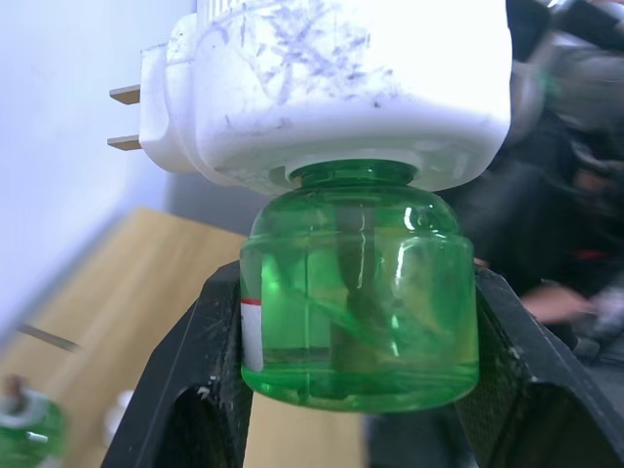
**In this picture, how far from the camera is point (339, 348)?
[A] 0.014 meters [B] 0.060 meters [C] 0.037 meters [D] 0.023 meters**
[B]

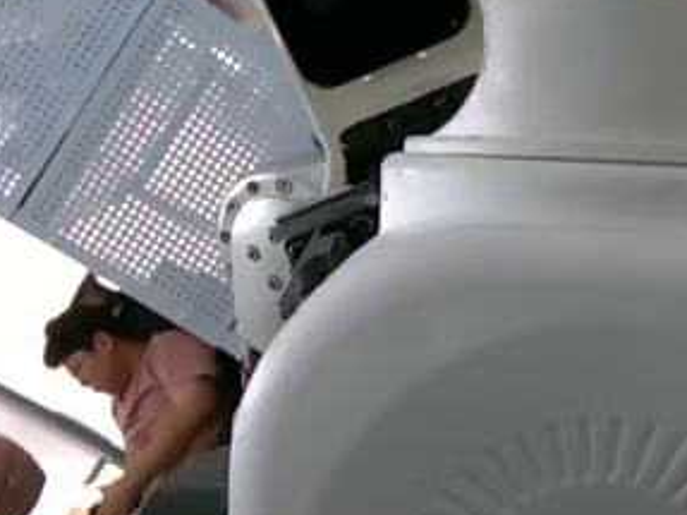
**In this picture, how far from the camera is point (269, 1)?
[A] 0.122 meters [B] 0.343 meters [C] 0.205 meters**
[C]

